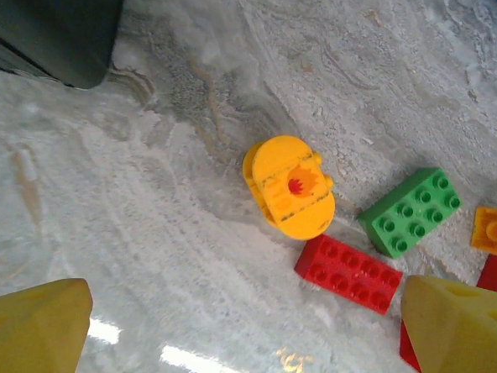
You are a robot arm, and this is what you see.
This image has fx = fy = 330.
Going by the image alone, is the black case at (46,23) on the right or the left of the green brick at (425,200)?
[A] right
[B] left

[B] left

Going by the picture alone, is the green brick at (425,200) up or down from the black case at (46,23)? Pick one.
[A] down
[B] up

[A] down

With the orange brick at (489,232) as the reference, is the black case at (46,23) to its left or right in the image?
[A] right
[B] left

[B] left

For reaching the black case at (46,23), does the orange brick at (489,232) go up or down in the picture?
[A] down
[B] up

[B] up

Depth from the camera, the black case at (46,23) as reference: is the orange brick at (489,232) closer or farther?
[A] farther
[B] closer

[A] farther

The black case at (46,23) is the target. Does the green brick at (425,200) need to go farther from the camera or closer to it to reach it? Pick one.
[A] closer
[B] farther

[A] closer

